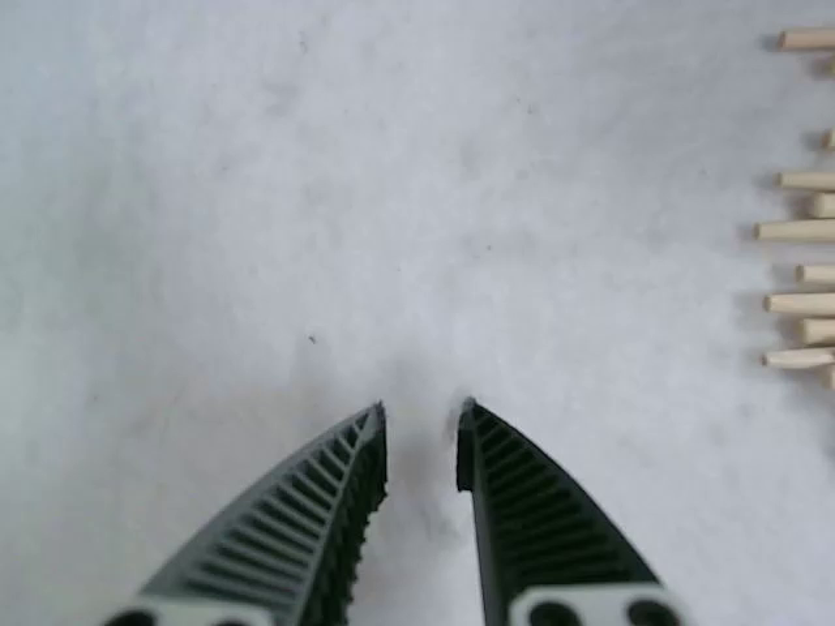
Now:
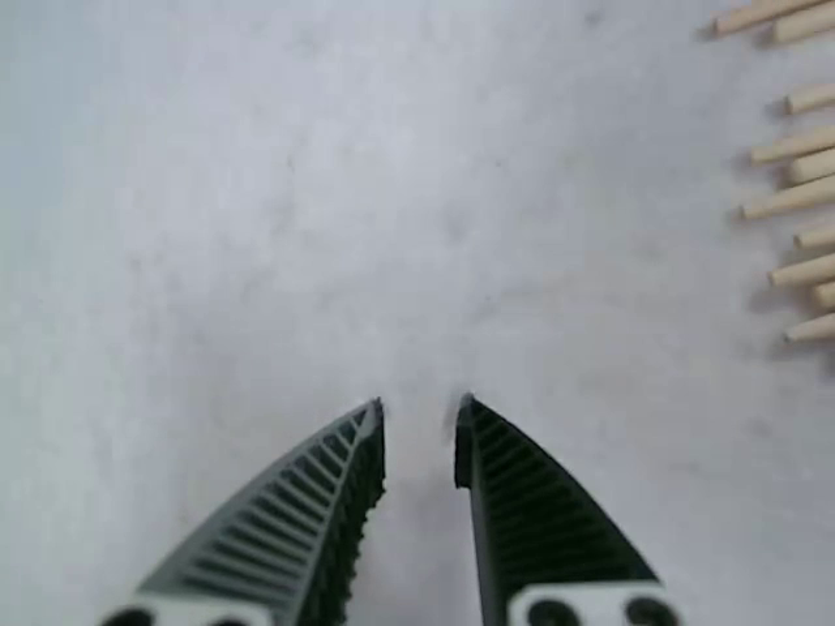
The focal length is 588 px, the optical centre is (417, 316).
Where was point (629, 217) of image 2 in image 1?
[650, 206]
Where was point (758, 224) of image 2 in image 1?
[769, 246]
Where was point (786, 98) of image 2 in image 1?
[827, 131]
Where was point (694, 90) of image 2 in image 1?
[743, 98]
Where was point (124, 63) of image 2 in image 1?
out of view
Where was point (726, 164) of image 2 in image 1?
[754, 180]
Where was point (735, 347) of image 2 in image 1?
[718, 357]
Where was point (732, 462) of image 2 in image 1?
[688, 464]
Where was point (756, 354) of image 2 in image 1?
[735, 368]
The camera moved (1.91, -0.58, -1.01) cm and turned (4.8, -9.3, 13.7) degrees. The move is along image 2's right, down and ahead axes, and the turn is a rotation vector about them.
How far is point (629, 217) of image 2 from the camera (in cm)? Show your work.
Same point in image 1: (650, 206)
Lens distortion: small
With the camera's turn undone = (650, 206) rotated by (-4.8, 9.3, -13.7) degrees = (733, 183)
Parallax in x = 733 - 629 = 104 px
Pixels from centre = 733 - 417 = 316 px
Depth = (focal length * move right - pixels from centre * move ahead) / parallax = (588 * 1.91 - 316 * (-1.01)) / 104 = (1123.08 - (-319.16)) / 104 = 1442.24 / 104 = 13.9 cm
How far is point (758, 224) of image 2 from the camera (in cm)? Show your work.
Same point in image 1: (769, 246)
Lens distortion: small
With the camera's turn undone = (769, 246) rotated by (-4.8, 9.3, -13.7) degrees = (882, 188)
Parallax in x = 882 - 758 = 124 px
Pixels from centre = 882 - 417 = 465 px
Depth = (focal length * move right - pixels from centre * move ahead) / parallax = (588 * 1.91 - 465 * (-1.01)) / 124 = (1123.08 - (-469.65)) / 124 = 1592.73 / 124 = 12.8 cm
